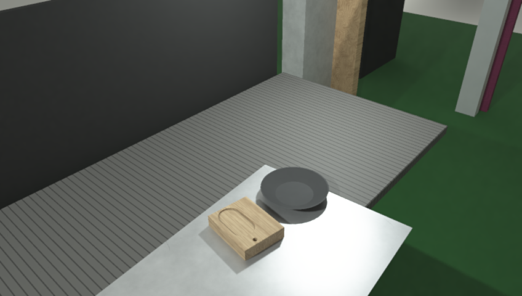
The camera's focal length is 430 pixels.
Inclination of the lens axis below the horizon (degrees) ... 33
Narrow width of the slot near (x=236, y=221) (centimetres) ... 5
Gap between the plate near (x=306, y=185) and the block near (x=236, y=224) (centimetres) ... 3
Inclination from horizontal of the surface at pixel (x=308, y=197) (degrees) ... 0
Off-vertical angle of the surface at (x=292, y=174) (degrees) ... 57
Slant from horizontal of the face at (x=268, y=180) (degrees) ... 34
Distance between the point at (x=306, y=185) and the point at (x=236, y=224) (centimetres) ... 22
